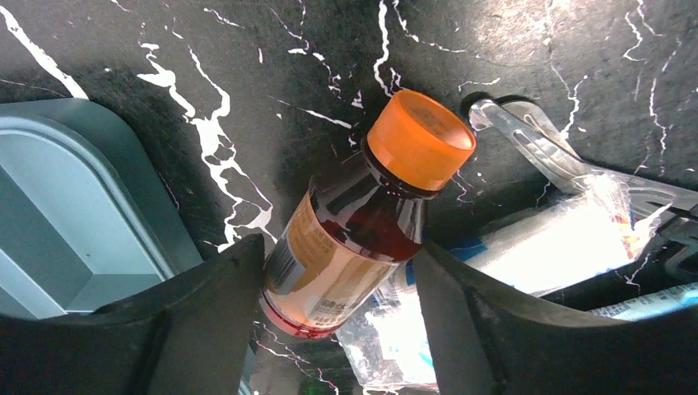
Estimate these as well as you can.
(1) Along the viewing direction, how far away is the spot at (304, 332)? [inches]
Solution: approximately 5.3 in
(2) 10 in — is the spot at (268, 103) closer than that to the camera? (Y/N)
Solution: Y
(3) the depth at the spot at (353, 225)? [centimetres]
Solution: approximately 10.6 cm
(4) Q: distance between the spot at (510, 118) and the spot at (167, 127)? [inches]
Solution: approximately 5.0 in
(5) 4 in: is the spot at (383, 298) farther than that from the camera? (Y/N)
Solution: Y
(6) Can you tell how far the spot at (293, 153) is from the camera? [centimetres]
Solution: approximately 14.2 cm
